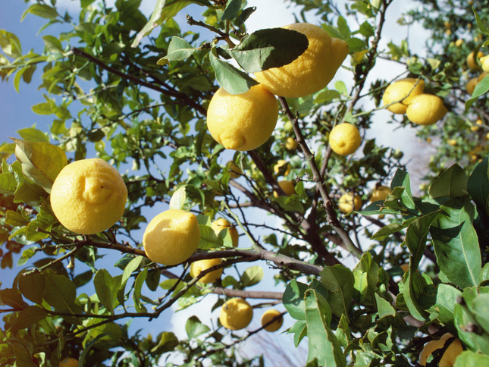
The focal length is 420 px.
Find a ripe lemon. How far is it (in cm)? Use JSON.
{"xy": [306, 64], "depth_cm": 36.5}
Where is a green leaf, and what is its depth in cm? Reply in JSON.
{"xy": [457, 244], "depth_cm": 39.2}
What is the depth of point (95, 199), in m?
0.401
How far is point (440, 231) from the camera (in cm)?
40.3
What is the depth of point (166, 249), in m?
0.442
